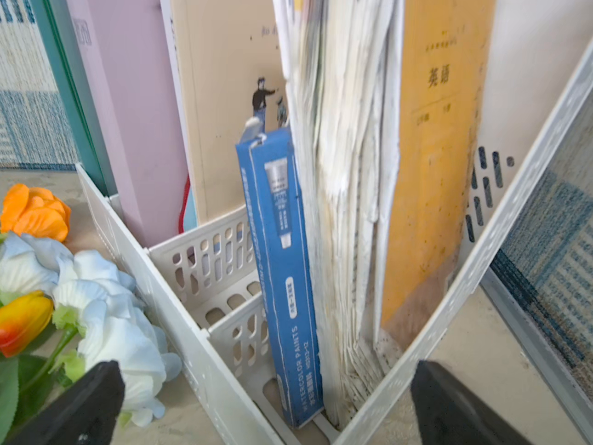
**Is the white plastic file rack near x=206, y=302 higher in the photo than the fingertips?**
Yes.

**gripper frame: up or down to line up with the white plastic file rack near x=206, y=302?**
Down.

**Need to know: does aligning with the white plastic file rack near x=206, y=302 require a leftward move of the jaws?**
Yes.

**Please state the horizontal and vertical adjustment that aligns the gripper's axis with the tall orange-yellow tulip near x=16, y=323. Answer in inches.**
7.8 inches left / 3.8 inches down.

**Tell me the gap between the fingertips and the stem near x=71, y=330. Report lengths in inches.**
Approx. 9.3 inches.

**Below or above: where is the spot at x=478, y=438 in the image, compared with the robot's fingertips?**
Below.

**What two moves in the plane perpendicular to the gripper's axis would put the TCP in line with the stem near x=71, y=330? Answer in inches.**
6.5 inches left / 4.6 inches down.

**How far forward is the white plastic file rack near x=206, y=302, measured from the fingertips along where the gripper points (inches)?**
Approx. 6.4 inches.

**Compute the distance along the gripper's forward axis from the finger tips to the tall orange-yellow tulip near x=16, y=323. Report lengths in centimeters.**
Approx. 11.4 centimeters.

